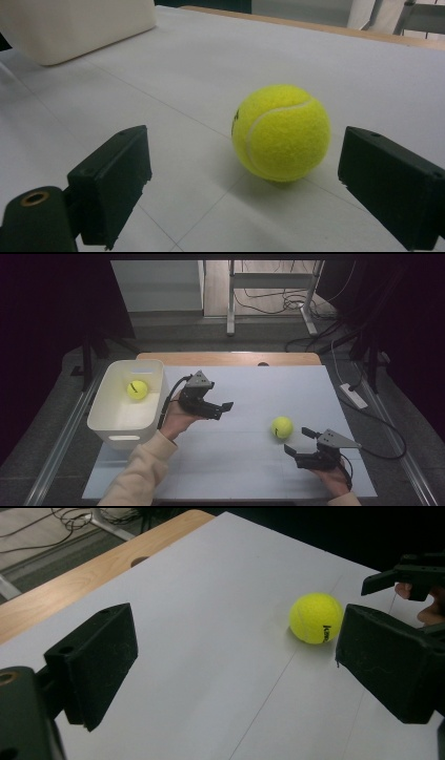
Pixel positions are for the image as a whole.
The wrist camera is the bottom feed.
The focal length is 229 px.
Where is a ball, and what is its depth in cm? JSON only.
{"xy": [316, 618], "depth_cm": 27.0}
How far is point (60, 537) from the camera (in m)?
1.600
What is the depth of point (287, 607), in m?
0.358
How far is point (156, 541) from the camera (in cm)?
48.5
